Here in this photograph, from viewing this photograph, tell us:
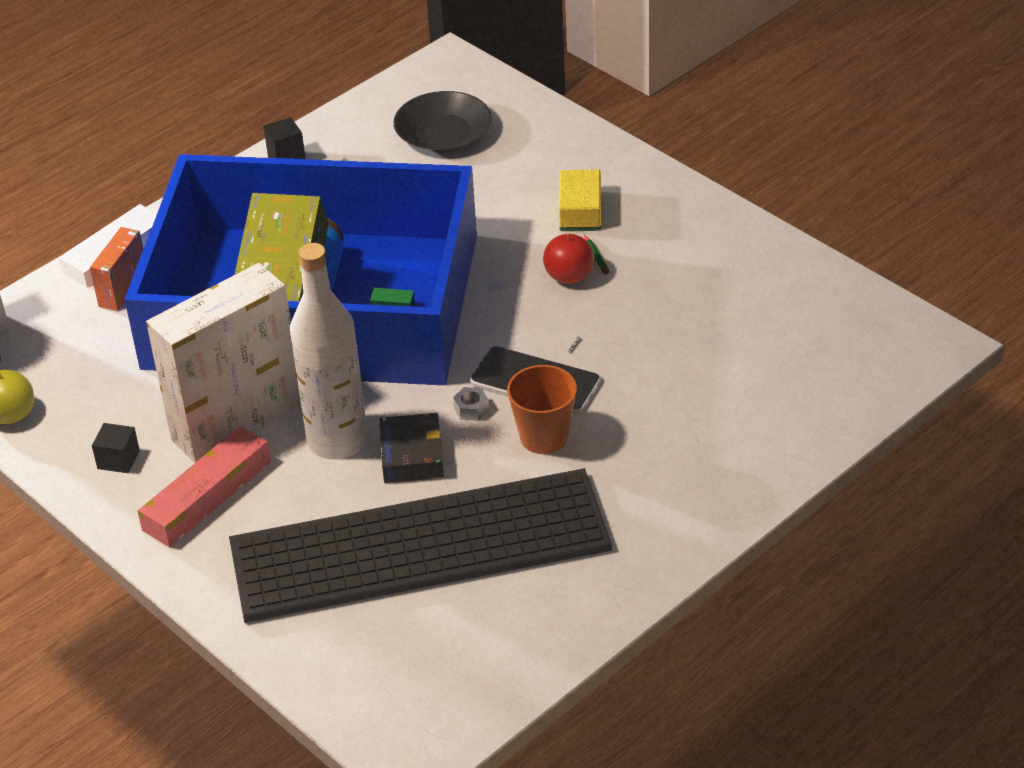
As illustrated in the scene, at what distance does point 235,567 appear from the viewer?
2.57m

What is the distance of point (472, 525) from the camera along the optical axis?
2596 mm

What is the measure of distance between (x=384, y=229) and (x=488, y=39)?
1.22 metres

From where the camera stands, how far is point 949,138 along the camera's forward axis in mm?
4236

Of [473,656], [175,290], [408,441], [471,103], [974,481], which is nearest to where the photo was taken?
[473,656]

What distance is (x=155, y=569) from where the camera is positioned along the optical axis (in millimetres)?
2590

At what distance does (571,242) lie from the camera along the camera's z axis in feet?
9.51

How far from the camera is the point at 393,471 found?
266.4 cm

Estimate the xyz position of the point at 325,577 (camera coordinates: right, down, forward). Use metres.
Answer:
(-0.215, 0.223, 2.547)

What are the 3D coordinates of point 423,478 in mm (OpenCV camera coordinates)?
(-107, 115, 2676)

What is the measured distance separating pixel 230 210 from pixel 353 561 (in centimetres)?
66.9

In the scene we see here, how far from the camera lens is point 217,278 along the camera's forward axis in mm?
2968

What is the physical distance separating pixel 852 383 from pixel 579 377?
343 millimetres

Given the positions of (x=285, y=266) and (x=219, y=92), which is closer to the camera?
(x=285, y=266)

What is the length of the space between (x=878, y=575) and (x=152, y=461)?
49.42 inches

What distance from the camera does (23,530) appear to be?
3.58m

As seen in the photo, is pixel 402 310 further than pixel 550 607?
Yes
